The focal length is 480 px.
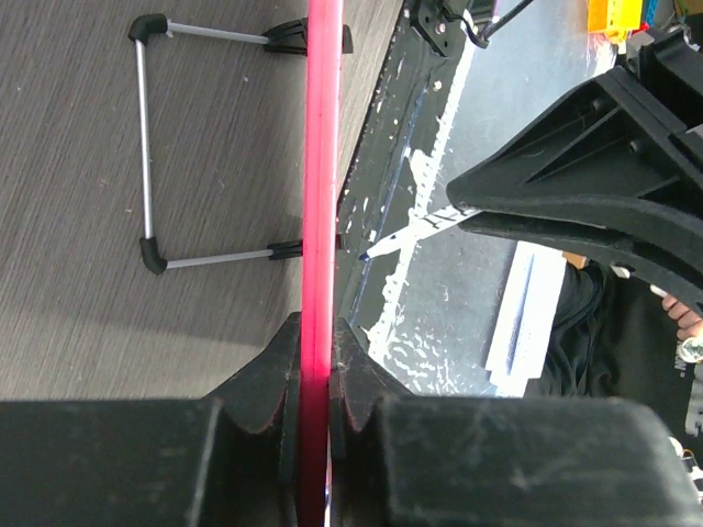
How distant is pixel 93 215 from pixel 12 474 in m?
0.282

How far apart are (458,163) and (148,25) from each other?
38.3cm

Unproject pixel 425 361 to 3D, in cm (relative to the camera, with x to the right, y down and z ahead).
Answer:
(9.0, 12.0, 58.7)

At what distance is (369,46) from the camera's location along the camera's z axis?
0.429 meters

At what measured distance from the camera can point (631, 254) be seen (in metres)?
0.196

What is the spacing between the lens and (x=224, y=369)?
0.364 metres

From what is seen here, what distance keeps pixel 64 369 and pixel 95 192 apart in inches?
4.27

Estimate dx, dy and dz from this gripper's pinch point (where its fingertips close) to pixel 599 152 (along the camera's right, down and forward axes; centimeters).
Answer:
(11.5, -6.5, 5.5)

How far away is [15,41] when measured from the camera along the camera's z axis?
232 millimetres

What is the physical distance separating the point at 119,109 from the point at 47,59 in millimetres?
43

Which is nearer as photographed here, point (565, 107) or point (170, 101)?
point (565, 107)

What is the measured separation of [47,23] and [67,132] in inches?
2.21

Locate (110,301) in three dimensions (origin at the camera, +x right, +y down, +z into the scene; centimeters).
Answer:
(-15.2, 2.4, 29.0)

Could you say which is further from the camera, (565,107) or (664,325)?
(664,325)

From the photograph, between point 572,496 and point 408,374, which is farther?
point 408,374

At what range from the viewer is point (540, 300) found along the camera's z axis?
32.20 inches

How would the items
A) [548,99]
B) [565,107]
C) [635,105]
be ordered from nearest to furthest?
1. [635,105]
2. [565,107]
3. [548,99]

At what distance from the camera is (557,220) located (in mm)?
216

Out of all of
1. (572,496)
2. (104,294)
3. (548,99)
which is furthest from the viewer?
(548,99)

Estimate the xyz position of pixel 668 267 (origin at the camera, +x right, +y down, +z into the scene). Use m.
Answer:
(0.120, 0.001, 0.186)

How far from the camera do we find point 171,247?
31.5 centimetres

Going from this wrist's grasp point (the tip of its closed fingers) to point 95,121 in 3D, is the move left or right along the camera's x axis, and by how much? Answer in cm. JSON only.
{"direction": "left", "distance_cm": 13.8}

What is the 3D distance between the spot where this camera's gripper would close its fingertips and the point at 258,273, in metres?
0.234

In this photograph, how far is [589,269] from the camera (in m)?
1.125

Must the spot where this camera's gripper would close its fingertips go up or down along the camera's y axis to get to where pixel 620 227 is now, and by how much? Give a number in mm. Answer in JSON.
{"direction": "up", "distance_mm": 32}

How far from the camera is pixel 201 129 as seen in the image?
318 millimetres

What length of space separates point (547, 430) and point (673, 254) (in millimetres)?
172
